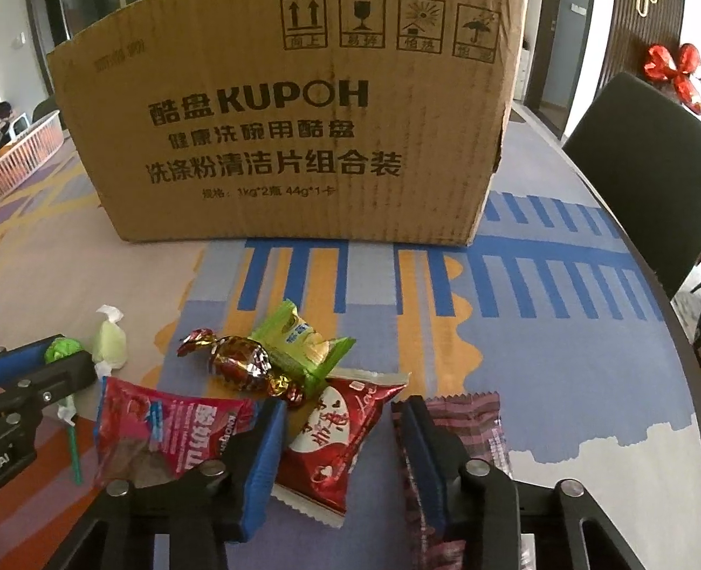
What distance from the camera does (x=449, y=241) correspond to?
18.1 cm

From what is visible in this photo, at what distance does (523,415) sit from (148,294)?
207 mm

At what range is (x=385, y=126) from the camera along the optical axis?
0.427ft

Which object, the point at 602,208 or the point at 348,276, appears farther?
the point at 602,208

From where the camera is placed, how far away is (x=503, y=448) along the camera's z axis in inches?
4.31

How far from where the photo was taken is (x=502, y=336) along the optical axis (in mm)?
150

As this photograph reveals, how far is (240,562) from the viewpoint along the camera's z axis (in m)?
0.086

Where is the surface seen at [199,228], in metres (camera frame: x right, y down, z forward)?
(-0.091, -0.036, 0.184)

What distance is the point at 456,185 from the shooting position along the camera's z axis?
15.1 centimetres

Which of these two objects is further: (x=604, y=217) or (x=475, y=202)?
(x=604, y=217)

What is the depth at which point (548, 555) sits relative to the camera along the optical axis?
0.152 feet

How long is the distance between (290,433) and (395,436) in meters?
0.041

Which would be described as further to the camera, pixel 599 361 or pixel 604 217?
pixel 604 217

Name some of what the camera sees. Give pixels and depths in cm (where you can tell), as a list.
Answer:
- red-and-white packet (334,429): 10.7 cm
- pink-red packet (167,429): 10.5 cm
- cardboard box (296,121): 13.1 cm
- dark red striped packet (469,419): 11.7 cm
- green packet (307,346): 13.0 cm
- dark chair (652,169)

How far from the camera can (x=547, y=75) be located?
239.7cm

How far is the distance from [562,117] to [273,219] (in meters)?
3.437

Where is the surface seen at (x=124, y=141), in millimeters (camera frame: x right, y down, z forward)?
(-117, -79, 133)

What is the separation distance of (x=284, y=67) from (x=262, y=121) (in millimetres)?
28
